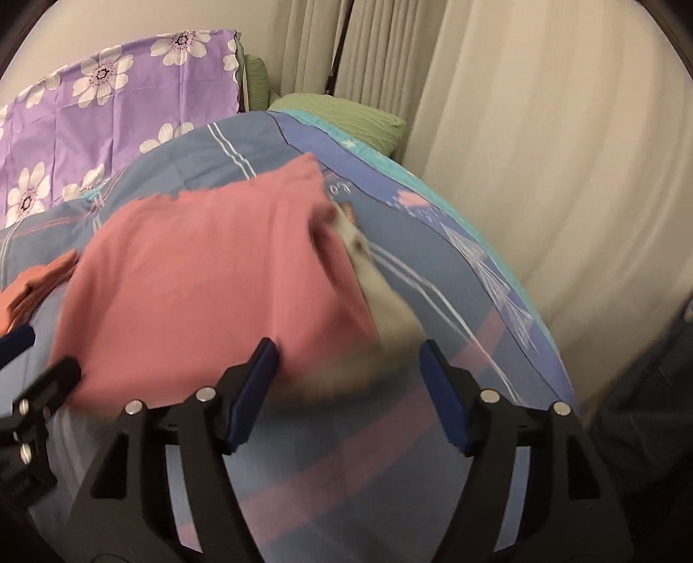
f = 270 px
pixel <526, 417> distance from lens (centimeters)	6
farther of pixel <512, 322> and pixel <309, 146>	pixel <309, 146>
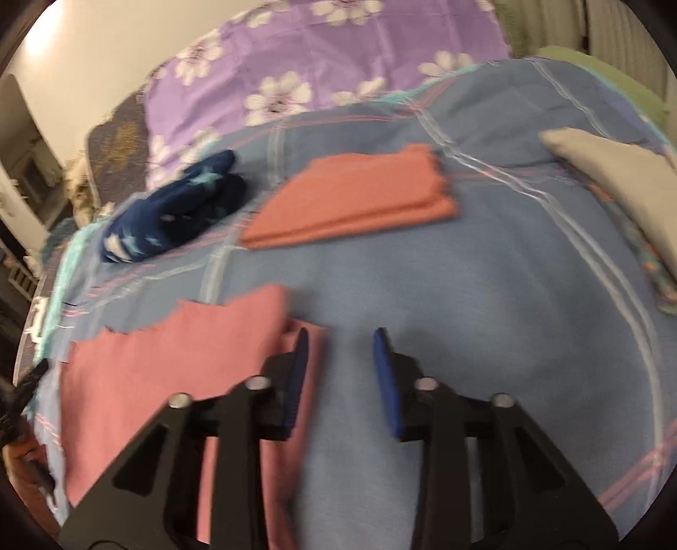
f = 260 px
pixel <265, 462> distance from lens (centimeters)	11
farther of pixel <166, 430> and pixel <151, 315>	pixel <151, 315>
